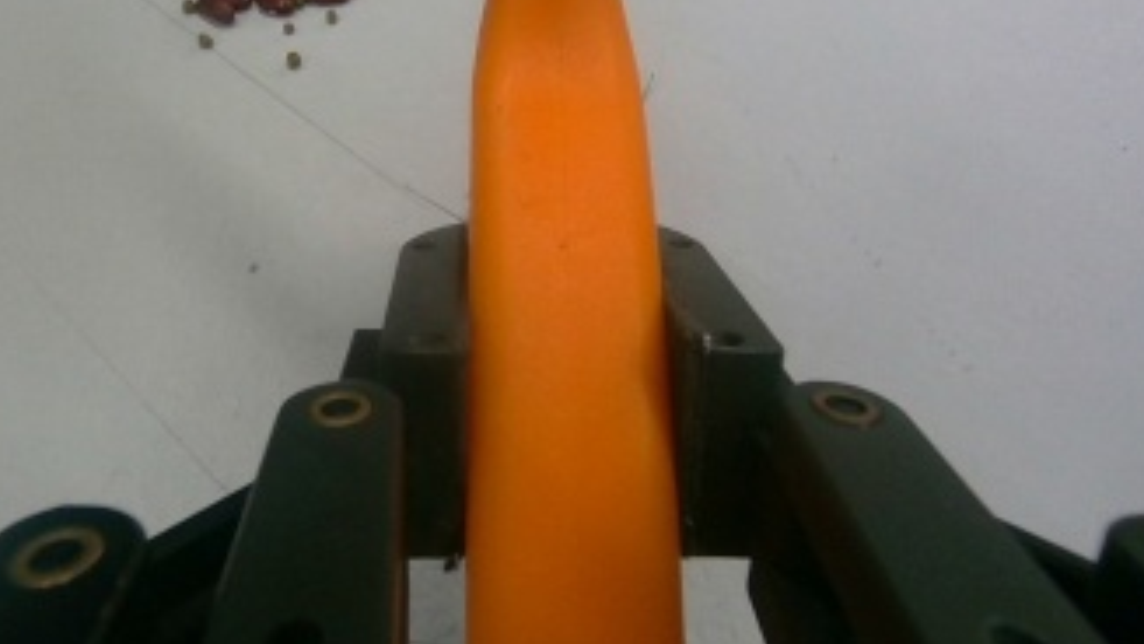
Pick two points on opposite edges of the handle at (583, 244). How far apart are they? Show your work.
Actual size ≈ 2.3 cm
Edges: (466, 248), (658, 243)
Size in pixels = sqrt((658 - 466)^2 + (248 - 243)^2) = 192 px
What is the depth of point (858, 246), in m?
0.22
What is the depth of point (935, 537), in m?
0.05
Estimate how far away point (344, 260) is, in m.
0.22
